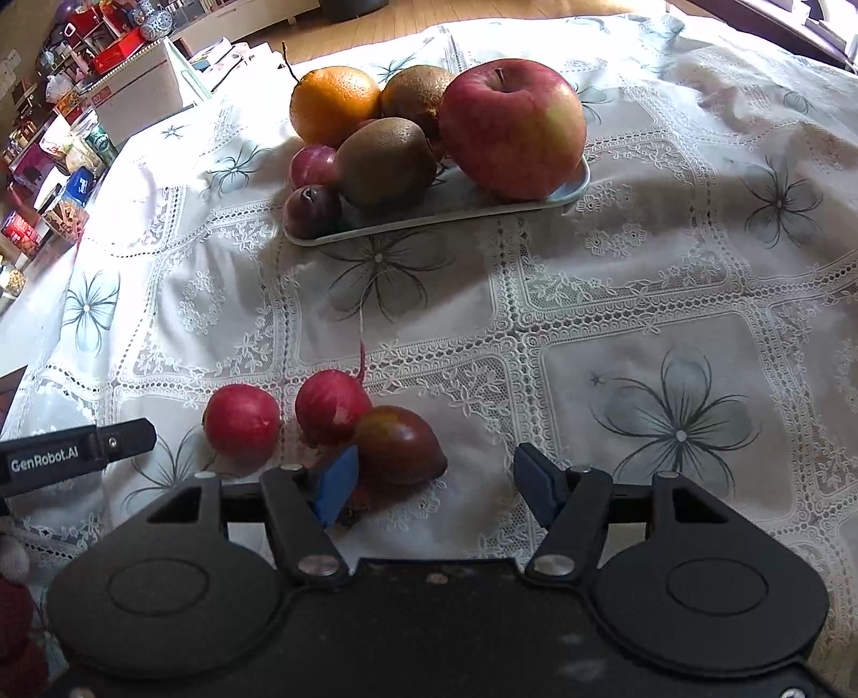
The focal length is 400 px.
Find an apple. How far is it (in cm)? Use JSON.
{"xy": [510, 120], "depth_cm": 15.7}
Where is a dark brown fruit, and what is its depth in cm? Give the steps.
Location: (400, 451)
Edges: (391, 405), (407, 485)
Apparent size = √((407 - 391)² + (485 - 405)²) = 82 px
True size ≈ 3.6 cm
Depth = focal length × true size / apparent size = 400 × 3.6 / 82 = 17.6 cm
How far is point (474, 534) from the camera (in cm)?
16.2
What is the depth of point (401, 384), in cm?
20.2
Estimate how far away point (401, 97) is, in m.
0.229
